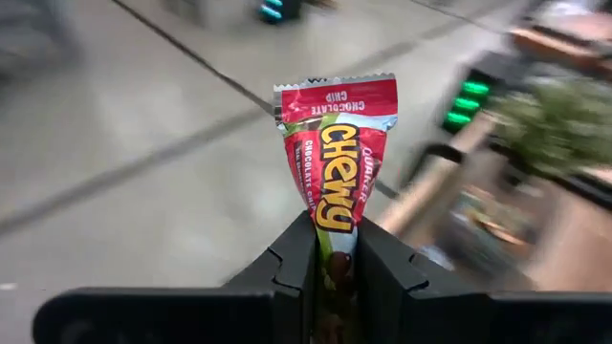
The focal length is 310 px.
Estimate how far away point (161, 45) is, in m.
2.724
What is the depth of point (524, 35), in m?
1.498
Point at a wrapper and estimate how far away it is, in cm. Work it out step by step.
Position in the image: (335, 113)
Edges: (334, 78), (349, 294)
Apparent span = √((349 - 334)² + (294 - 78)²) = 217 px
Actual span ≈ 6.6 cm
Distance = focal length · actual span / apparent span = 310 · 6.6 / 217 = 9.4 cm
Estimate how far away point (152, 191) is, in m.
1.582
